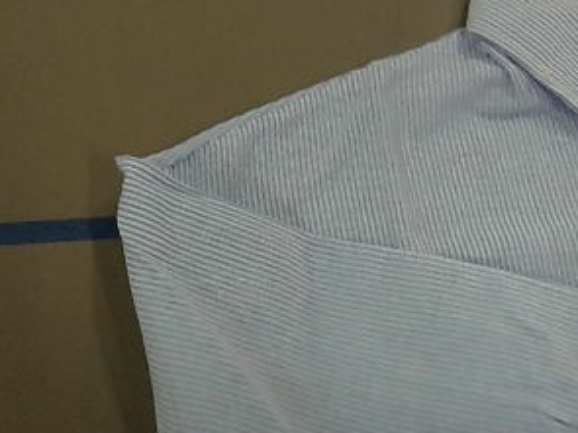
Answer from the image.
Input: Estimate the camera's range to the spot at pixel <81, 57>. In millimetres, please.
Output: Roughly 420 millimetres from the viewpoint.
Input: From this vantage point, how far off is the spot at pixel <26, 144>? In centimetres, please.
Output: The depth is 40.6 centimetres.
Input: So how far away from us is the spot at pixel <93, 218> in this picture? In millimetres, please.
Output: Maybe 397 millimetres.
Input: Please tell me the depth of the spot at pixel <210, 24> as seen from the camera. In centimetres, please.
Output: Roughly 42.6 centimetres.
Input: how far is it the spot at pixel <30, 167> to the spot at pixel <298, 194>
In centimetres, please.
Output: Around 11.9 centimetres.
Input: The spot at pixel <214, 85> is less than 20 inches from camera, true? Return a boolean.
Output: true
